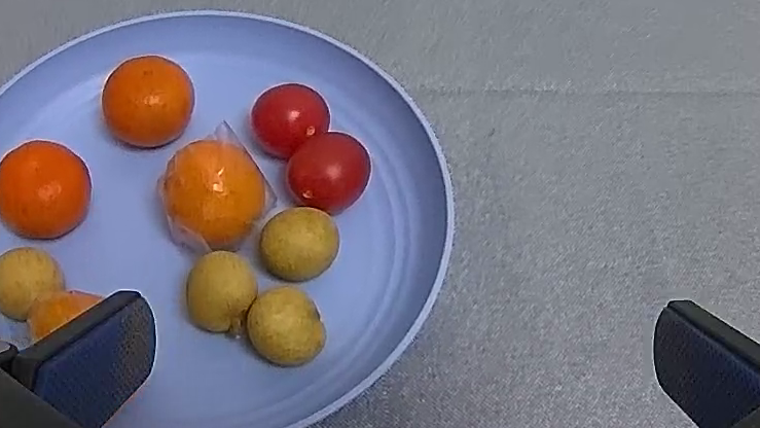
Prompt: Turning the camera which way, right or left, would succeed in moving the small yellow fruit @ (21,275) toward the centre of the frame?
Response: Left

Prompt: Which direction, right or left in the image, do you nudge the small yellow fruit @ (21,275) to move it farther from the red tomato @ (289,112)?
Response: Left

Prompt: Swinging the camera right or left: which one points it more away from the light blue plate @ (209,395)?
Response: Right

